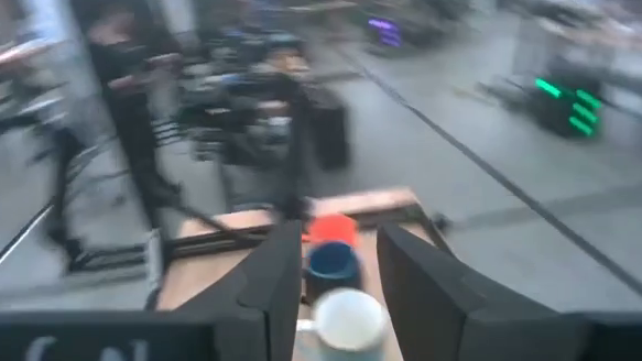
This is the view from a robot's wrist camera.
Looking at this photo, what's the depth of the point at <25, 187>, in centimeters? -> Approx. 331.3 cm
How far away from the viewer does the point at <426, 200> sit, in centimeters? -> Approx. 259.5 cm
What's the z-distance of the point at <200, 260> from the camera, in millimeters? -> Approx. 968 mm
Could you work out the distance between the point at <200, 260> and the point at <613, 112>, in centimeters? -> Approx. 374.1 cm
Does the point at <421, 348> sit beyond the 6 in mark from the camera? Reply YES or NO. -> NO
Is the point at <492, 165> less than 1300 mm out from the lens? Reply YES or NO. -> NO
